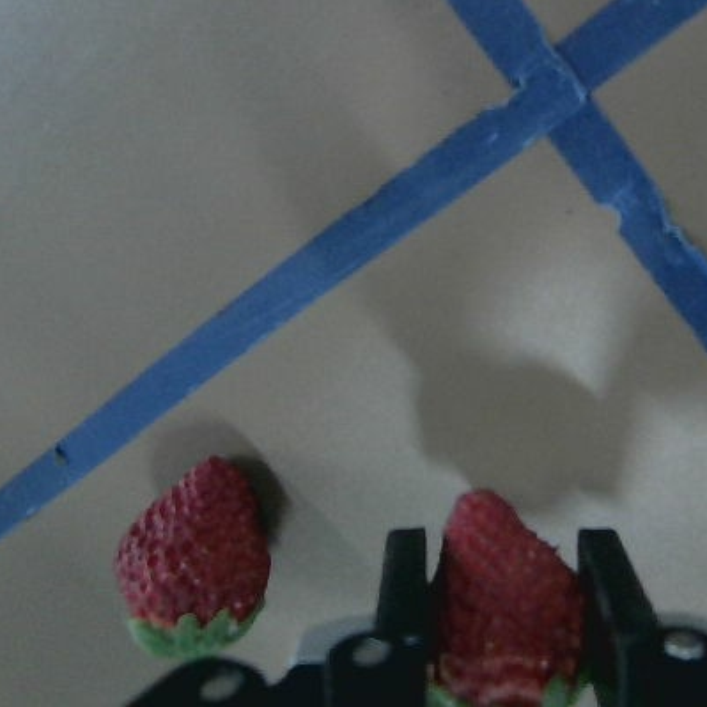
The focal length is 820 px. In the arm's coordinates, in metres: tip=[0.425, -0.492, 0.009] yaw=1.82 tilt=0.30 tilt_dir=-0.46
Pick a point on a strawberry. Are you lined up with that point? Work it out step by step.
Strawberry: pixel (192, 560)
Going straight down, the gripper lands at: (502, 580)
Error right in the picture ≈ -0.060 m
Error up in the picture ≈ 0.004 m
Picture right, in the arm's axes = (cos(yaw), sin(yaw)) = (cos(1.82), sin(1.82)) = (-0.247, 0.969)
Picture up, in the arm's axes = (-sin(yaw), cos(yaw)) = (-0.969, -0.247)
Move = error right × picture right + error up × picture up = -0.060 × (-0.247, 0.969) + 0.004 × (-0.969, -0.247) = (0.011, -0.059) m
New position = tip + move = (0.425, -0.492) + (0.011, -0.059) = (0.436, -0.551) m
Distance to move = √(0.011² + (-0.059)²) = 0.060 m
Lined up (within 0.02 m)? 0.060 ≥ 0.02, so no
